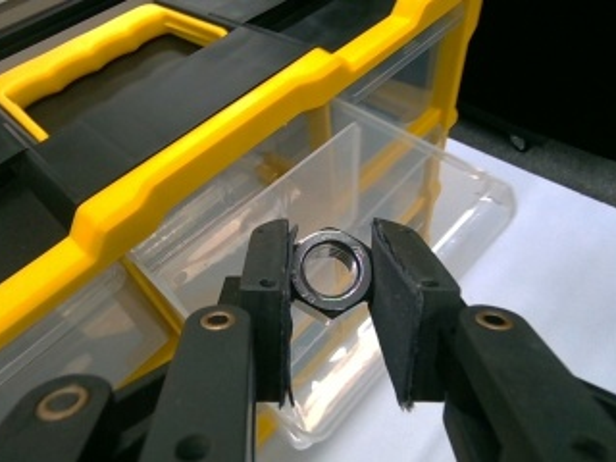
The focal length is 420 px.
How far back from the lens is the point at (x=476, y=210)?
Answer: ~15.2 cm
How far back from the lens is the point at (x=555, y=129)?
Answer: ~120.7 cm
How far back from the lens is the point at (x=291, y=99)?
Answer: ~18.0 cm
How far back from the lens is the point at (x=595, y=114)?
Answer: ~110.2 cm
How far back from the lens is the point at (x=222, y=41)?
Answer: ~20.6 cm
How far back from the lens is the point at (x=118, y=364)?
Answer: ~19.2 cm
